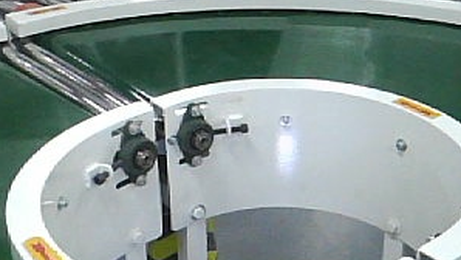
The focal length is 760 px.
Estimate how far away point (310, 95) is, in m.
1.242
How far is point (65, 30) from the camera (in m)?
1.601
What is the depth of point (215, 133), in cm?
123.6
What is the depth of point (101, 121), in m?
1.117
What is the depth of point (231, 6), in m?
1.706
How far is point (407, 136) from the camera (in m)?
1.164
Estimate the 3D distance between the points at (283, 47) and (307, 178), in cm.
32.6
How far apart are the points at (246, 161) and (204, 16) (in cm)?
53.5
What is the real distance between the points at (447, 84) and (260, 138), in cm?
34.2
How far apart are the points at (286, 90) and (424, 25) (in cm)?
54.0
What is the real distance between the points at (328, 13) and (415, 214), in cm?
65.4
